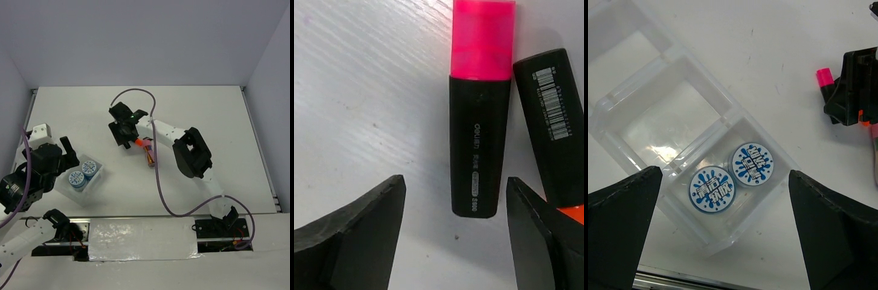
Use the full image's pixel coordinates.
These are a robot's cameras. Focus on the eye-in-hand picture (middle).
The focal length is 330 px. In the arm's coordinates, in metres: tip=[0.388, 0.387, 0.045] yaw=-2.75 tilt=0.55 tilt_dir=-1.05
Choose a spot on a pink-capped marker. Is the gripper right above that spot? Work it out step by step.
Pink-capped marker: pixel (479, 135)
Where the gripper would land: (456, 173)
Gap right in the image ≈ 0.010 m
Gap up in the image ≈ 0.020 m
Image right, in the arm's axes = (cos(yaw), sin(yaw)) = (cos(-2.75), sin(-2.75)) = (-0.924, -0.382)
Image up, in the arm's axes = (-sin(yaw), cos(yaw)) = (0.382, -0.924)
Move = gap right * image right + gap up * image up = 0.010 * (-0.924, -0.382) + 0.020 * (0.382, -0.924) = (-0.002, -0.022) m
Goal = tip + move = (0.388, 0.387) + (-0.002, -0.022) = (0.386, 0.365) m
Distance to move = sqrt((-0.002)^2 + (-0.022)^2) = 0.022 m
Lined up (within 0.02 m)? 0.022 >= 0.02, so no
